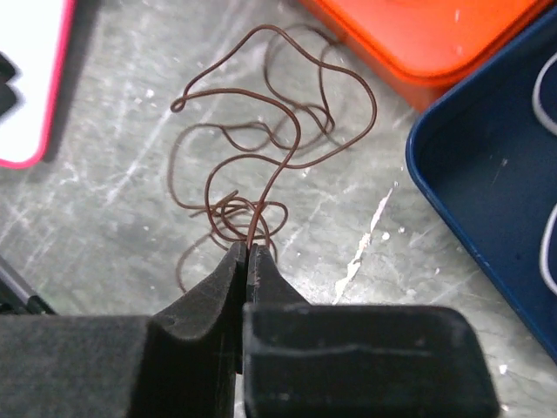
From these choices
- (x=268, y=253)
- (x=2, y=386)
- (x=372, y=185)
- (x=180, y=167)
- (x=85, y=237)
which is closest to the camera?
(x=2, y=386)

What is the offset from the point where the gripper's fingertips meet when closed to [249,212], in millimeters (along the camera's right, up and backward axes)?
(-8, 16, -94)

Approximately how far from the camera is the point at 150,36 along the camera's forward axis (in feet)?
0.932

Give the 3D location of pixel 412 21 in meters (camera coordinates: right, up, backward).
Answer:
(0.070, 0.099, -0.199)

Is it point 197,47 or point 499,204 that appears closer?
point 499,204

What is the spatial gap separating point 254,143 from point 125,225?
128 millimetres

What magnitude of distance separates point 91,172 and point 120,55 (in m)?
0.099

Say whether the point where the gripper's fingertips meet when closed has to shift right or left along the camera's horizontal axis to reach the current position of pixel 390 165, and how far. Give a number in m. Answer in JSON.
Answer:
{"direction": "right", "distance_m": 0.071}

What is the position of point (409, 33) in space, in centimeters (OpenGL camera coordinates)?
(6.9, 9.2, -19.9)

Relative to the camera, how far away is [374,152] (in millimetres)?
209

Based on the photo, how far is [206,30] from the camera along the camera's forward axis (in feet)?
0.855

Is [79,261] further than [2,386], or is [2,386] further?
[79,261]

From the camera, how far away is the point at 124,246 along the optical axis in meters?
0.292

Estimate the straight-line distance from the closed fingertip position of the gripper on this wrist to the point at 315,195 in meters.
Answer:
0.085

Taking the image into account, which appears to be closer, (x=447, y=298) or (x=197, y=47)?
(x=447, y=298)

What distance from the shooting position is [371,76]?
0.690 feet

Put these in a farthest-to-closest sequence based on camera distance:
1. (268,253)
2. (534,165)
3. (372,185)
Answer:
1. (372,185)
2. (534,165)
3. (268,253)

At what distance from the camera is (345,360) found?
0.031 metres

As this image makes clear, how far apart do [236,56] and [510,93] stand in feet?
0.529

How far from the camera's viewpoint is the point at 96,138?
1.012 ft

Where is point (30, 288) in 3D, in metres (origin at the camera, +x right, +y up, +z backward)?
(-0.236, -0.076, -0.348)

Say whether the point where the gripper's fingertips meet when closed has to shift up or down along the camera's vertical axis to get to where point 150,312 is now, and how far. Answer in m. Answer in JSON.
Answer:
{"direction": "down", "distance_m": 0.059}

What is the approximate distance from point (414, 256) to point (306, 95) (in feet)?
0.364

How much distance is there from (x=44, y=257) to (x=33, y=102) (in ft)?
0.452

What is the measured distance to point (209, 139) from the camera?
258 mm

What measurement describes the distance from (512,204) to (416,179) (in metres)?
0.065

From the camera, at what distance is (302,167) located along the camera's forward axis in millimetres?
228
